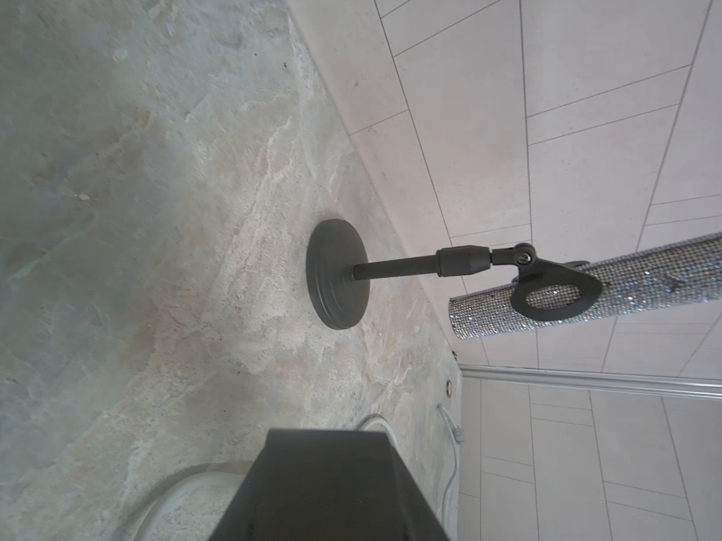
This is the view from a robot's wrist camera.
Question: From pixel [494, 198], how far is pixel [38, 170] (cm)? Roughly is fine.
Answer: 51

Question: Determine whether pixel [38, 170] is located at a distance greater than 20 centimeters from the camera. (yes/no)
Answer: No

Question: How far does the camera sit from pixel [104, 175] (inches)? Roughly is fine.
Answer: 5

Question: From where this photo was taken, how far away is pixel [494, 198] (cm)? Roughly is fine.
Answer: 49

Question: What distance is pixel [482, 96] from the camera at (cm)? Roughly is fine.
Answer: 38

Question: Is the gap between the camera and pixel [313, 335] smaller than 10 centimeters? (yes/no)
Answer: No

